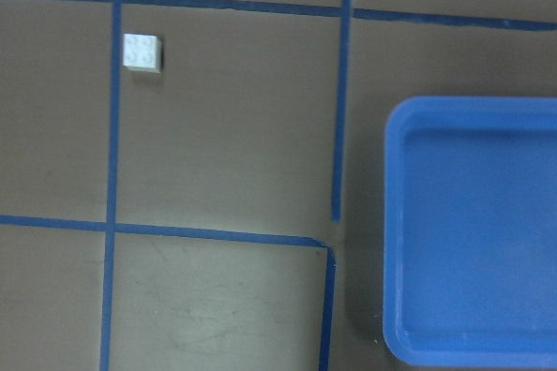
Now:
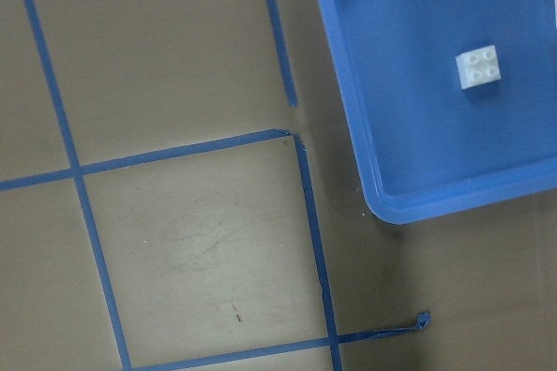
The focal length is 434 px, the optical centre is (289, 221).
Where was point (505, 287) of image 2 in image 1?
out of view
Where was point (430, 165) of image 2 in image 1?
[453, 312]
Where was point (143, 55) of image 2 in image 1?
[206, 138]
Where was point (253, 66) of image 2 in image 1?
[307, 175]
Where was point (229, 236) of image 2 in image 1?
[239, 328]
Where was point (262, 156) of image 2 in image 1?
[292, 260]
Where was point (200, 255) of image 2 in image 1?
[205, 339]
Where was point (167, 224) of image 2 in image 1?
[182, 300]
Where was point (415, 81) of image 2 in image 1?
[457, 229]
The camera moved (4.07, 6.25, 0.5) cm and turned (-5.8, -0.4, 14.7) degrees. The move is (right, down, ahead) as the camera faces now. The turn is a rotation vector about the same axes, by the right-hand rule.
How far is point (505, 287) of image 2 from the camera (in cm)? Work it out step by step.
In image 1: out of view, so can't triangulate
Estimated depth ≈ 48.6 cm
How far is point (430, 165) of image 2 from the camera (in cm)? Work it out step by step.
In image 1: (453, 312)
Lens distortion: small
Corrected for the turn = (453, 312) rotated by (5.8, 0.4, -14.7) degrees = (467, 223)
Shift in y = 223 - 165 = 58 px
Pixels from centre = 223 - 221 = 2 px
Depth = (focal length * move down - pixels from centre * move ahead) / shift = (434 * 6.25 - 2 * 0.5) / 58 = (2712.5 - 1) / 58 = 2711.5 / 58 = 46.8 cm
